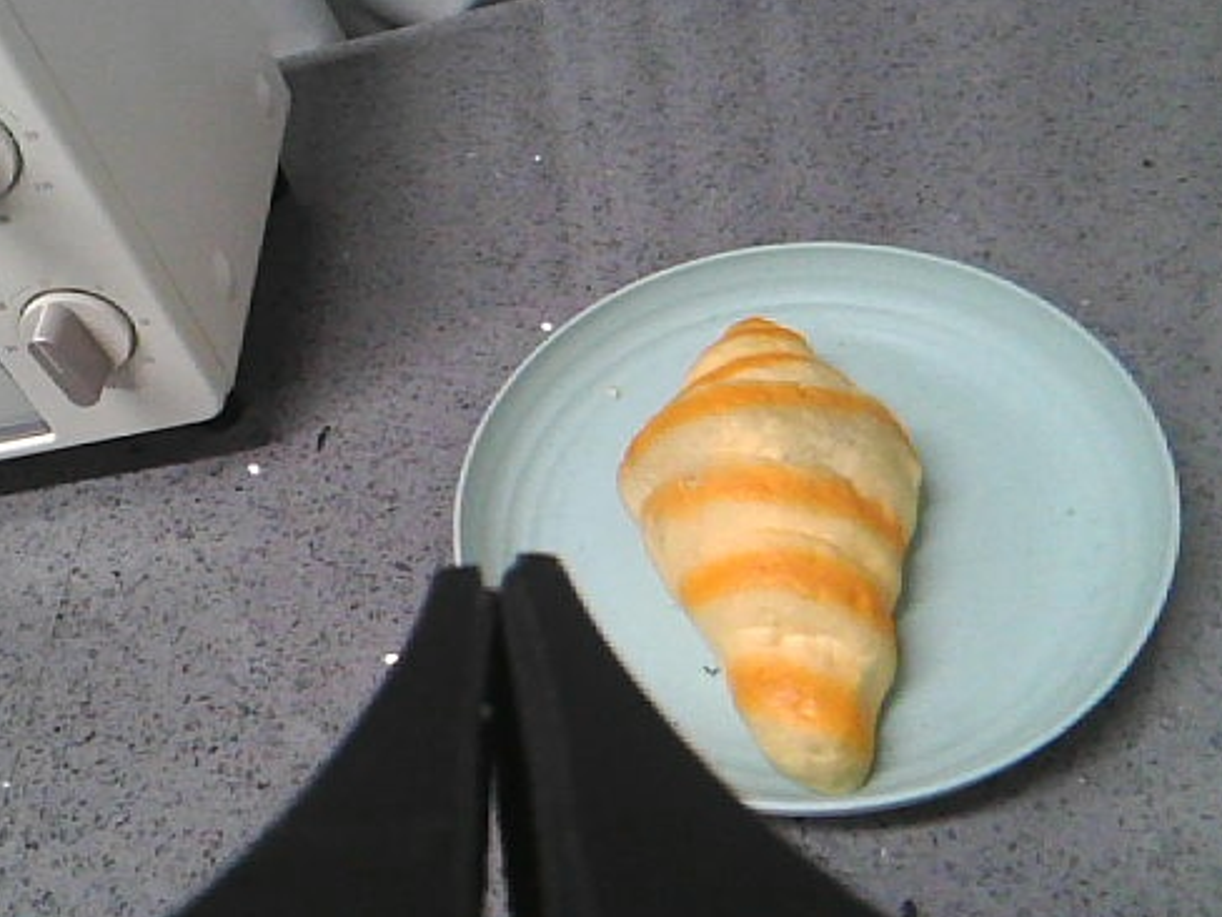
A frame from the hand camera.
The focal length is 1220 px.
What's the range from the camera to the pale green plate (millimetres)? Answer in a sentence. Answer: The pale green plate lies at roughly 348mm from the camera.
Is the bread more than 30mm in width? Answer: Yes
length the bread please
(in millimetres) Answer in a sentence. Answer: The maximum extent of the bread is roughly 113mm.
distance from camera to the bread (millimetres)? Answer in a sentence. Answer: Looking through the camera, the bread is about 329mm away.
